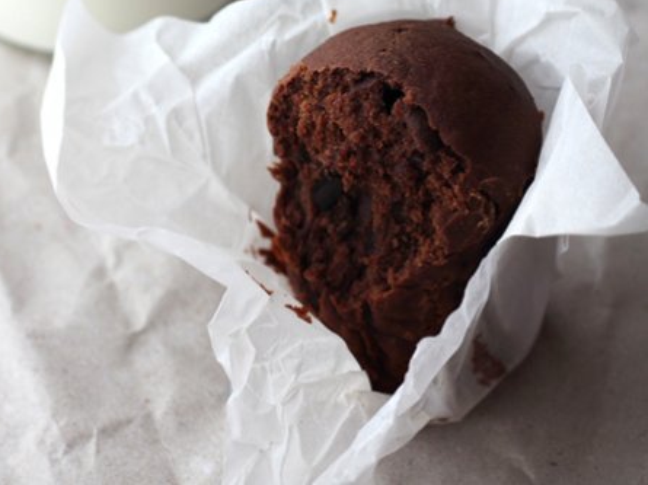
Tell me how far into the scene the chocolate muffin located at 395,181 sits, measured from the camera. Answer: approx. 14.0 inches
Give me the range from the camera to the point at 235,117. Answer: approx. 15.4 inches
Work out how far the point at 157,326 is from the camera's viewpoint. Answer: approx. 15.6 inches
